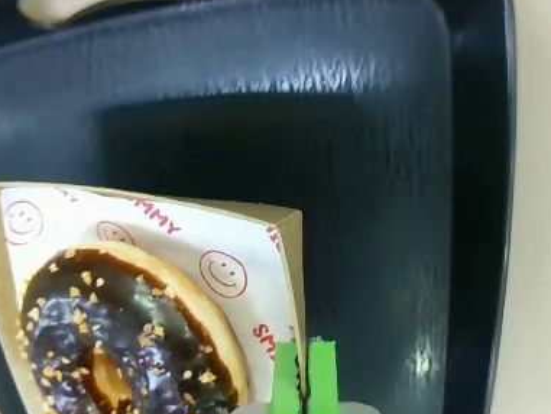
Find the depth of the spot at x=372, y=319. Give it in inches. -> 8.7
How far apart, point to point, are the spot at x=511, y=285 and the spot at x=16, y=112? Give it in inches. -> 9.3
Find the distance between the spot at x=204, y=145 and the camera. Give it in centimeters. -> 21.0
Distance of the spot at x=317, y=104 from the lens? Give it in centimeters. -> 19.3
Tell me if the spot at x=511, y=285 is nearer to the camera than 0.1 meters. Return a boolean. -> False
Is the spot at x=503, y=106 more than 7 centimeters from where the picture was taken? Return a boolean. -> True
